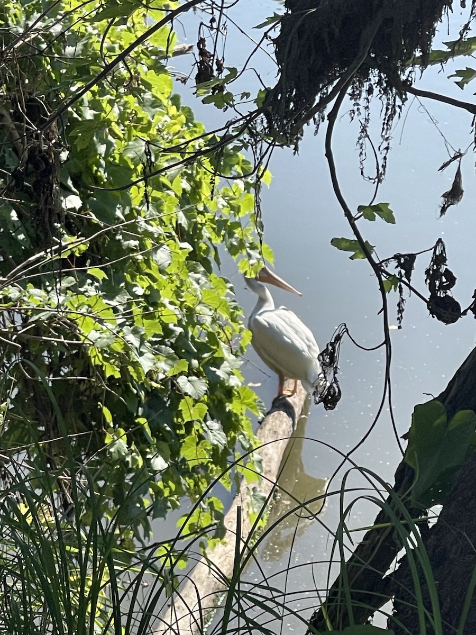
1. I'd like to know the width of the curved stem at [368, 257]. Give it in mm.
12 mm
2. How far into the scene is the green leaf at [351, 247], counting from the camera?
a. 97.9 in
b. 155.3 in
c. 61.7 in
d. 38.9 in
a
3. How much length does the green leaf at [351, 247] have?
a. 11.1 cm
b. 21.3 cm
a
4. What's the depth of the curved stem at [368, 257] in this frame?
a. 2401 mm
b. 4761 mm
a
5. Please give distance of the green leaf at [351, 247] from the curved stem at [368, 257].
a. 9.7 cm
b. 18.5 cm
a
